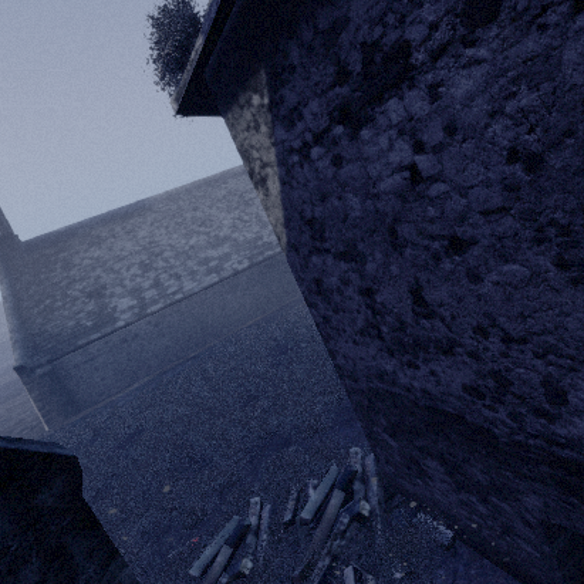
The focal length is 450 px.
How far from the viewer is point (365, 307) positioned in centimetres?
545

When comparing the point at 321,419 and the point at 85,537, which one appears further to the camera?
the point at 321,419

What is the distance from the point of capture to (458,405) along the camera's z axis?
4659mm

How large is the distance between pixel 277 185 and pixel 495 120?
380cm

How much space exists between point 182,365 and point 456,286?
837 inches

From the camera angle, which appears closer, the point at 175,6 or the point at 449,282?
the point at 449,282

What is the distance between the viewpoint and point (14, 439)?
12.9 feet

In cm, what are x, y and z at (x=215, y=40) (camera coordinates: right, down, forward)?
(-89, -298, 529)

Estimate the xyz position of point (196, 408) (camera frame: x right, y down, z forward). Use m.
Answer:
(-2.82, 3.52, 15.08)

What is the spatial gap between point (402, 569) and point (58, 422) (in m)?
21.2

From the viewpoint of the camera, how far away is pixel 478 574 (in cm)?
579

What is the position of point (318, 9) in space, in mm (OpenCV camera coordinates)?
(228, -2373, 3607)

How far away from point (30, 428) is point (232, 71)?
2483 centimetres

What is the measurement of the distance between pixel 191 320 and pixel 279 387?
12741mm

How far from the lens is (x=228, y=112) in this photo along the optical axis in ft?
21.3

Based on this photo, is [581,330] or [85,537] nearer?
[581,330]

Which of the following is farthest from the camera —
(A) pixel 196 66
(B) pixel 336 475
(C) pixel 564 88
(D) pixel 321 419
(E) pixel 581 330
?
(D) pixel 321 419

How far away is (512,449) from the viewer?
421cm

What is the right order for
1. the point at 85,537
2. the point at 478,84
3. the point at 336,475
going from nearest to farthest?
the point at 478,84 → the point at 85,537 → the point at 336,475

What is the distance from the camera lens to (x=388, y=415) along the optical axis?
6.40 meters

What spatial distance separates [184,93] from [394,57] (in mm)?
3635

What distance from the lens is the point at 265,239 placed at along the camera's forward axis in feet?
91.0

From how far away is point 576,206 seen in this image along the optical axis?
2.43 metres
